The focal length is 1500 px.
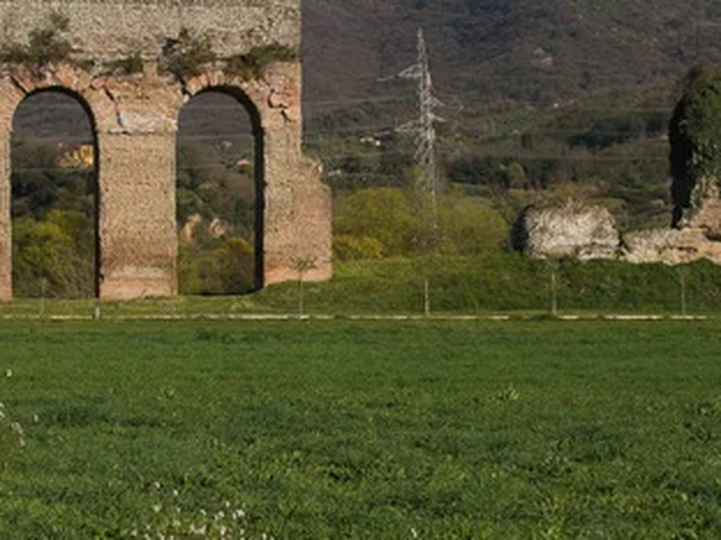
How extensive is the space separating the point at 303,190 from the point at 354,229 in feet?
63.7

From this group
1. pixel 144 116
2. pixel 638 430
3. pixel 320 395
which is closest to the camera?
pixel 638 430

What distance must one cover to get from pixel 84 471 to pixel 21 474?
41 cm

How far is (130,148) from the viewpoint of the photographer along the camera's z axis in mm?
29880

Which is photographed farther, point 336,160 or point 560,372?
point 336,160

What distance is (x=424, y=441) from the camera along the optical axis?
443 inches

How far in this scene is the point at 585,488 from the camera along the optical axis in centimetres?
940

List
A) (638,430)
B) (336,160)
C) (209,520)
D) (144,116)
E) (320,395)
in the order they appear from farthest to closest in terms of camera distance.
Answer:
(336,160), (144,116), (320,395), (638,430), (209,520)

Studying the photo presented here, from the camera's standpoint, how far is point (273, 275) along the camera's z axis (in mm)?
30553

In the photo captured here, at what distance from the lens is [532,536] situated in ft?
25.7

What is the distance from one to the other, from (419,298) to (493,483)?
2043 cm

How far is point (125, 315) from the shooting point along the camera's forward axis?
1064 inches

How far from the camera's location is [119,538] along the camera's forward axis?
25.2 feet

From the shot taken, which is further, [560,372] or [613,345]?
[613,345]

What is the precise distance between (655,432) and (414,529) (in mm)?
4495

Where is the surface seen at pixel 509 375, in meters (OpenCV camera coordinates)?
(1.64, 1.16, 16.81)

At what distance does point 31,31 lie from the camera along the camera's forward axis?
2950 cm

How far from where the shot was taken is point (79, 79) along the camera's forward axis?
2962cm

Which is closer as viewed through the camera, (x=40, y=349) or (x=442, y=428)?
(x=442, y=428)

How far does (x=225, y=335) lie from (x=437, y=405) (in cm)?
901

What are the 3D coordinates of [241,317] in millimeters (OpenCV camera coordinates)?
(-2143, 854, 27054)

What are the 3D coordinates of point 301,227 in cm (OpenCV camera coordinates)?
(-121, -87, 3078)

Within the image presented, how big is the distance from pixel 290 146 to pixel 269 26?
248 centimetres
